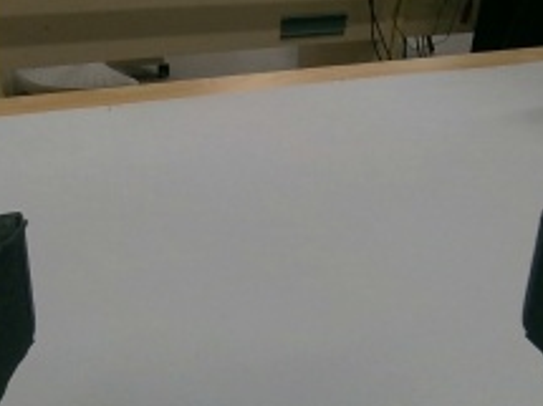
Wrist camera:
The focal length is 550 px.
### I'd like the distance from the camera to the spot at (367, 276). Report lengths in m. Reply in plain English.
The spot at (367, 276) has a depth from the camera of 0.265m.

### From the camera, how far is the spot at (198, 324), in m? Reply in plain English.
The estimated depth of the spot at (198, 324) from the camera is 0.229m.

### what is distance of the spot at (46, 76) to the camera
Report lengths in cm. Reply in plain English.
The distance between the lens and the spot at (46, 76) is 148.1cm.

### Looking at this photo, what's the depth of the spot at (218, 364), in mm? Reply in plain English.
In camera coordinates, the spot at (218, 364) has a depth of 211mm.

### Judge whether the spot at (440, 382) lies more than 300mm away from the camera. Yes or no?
No

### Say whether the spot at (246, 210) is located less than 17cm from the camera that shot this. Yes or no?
No

